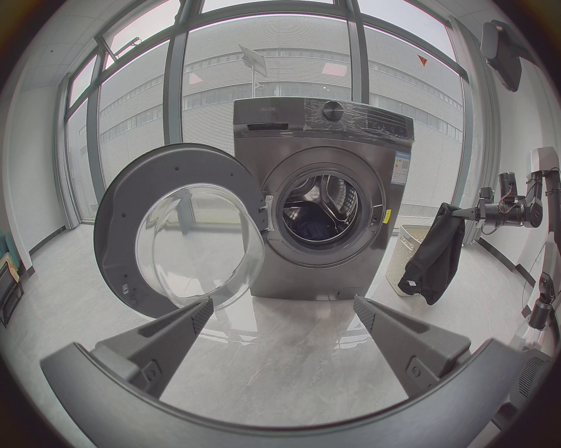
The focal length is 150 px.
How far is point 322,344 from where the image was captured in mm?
506

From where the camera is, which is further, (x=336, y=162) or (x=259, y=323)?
(x=259, y=323)

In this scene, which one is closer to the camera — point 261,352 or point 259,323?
point 261,352

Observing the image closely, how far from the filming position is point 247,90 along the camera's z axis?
35.90 inches

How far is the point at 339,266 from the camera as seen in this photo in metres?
0.589

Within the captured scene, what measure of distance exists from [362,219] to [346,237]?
0.327ft

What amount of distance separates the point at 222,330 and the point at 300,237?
0.533 metres

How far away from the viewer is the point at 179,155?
0.775ft

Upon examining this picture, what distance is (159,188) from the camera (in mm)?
229

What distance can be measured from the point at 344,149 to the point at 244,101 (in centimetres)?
33.0

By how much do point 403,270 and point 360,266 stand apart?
33.5cm

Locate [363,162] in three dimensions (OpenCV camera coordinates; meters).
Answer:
(0.257, -0.191, 0.419)

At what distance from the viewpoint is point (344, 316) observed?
616 millimetres

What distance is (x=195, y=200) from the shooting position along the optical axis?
288 mm

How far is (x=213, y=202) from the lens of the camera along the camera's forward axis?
0.319m

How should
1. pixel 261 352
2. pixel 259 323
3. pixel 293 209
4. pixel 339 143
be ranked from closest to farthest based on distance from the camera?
pixel 339 143 → pixel 261 352 → pixel 259 323 → pixel 293 209

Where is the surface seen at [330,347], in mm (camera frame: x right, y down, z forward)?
(203, 500, 489)

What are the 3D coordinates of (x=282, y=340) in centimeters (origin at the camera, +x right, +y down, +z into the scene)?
(0.7, 48.1, 52.8)

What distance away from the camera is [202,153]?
27.1 cm

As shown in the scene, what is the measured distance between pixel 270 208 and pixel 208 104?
115.3cm

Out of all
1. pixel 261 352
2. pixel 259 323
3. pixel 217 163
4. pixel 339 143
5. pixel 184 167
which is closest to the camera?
pixel 184 167

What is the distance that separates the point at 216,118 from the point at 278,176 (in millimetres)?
1012

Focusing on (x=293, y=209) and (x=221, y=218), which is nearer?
(x=221, y=218)
